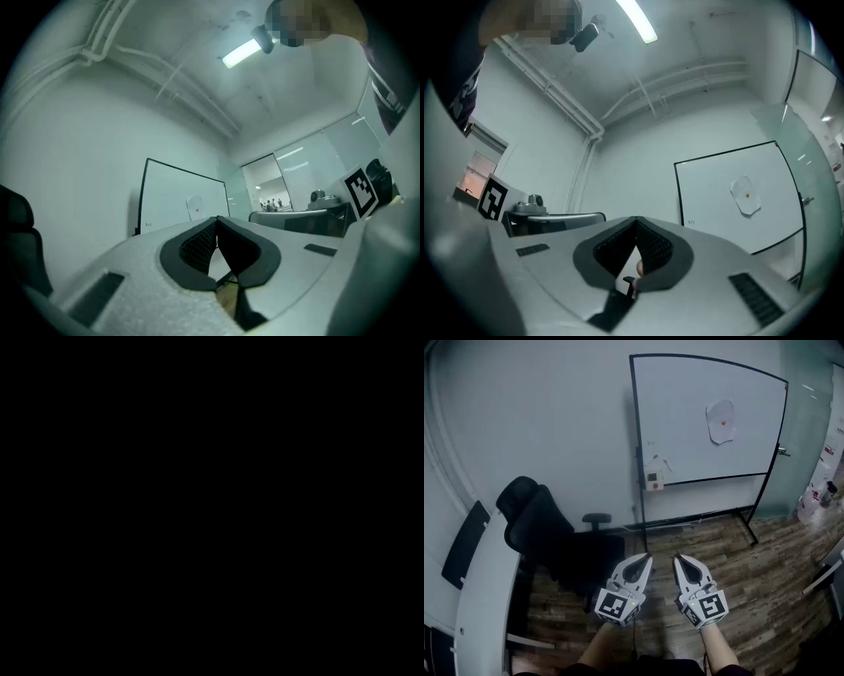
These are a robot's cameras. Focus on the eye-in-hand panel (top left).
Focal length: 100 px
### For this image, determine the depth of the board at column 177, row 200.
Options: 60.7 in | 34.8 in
34.8 in

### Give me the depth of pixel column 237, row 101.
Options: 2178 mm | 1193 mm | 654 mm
2178 mm

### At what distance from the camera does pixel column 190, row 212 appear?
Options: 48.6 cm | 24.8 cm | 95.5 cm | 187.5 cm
95.5 cm

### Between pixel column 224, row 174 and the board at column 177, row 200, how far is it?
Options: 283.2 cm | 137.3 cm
137.3 cm

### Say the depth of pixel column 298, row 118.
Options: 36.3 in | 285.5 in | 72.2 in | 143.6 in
72.2 in

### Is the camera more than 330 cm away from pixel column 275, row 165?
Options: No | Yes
No

